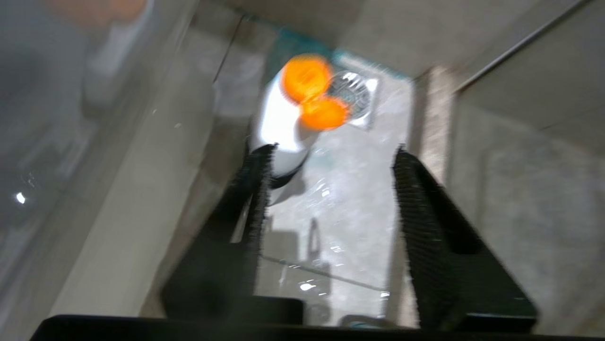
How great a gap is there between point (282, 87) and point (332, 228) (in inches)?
11.41

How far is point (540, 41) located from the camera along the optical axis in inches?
15.02

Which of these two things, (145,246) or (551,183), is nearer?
(145,246)

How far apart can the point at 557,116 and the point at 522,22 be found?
0.237 meters

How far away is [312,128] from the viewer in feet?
0.706

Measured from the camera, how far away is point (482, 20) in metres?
0.412

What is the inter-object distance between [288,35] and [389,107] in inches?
8.79

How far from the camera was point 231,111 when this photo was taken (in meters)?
0.480

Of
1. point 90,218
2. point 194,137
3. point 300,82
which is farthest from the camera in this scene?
point 194,137

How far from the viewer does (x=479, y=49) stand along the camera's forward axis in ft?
1.475

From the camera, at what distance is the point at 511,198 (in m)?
0.520

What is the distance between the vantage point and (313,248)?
0.445 m

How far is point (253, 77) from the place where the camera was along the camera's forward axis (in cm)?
50.8

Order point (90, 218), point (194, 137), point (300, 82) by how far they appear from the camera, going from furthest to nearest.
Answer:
point (194, 137) → point (90, 218) → point (300, 82)

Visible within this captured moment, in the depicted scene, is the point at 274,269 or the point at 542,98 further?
the point at 542,98

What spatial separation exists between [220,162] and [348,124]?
0.726ft

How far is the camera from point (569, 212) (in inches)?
21.49

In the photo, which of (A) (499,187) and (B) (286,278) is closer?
(B) (286,278)

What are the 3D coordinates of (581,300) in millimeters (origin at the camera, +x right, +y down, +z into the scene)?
(463, 217, 501)

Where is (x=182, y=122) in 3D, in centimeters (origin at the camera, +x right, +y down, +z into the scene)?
(-18.0, -7.1, 45.4)

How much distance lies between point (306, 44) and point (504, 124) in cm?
38.7

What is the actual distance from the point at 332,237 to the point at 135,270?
26.7 cm

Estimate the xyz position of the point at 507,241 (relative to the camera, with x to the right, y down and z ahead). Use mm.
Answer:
(335, 116, 494)
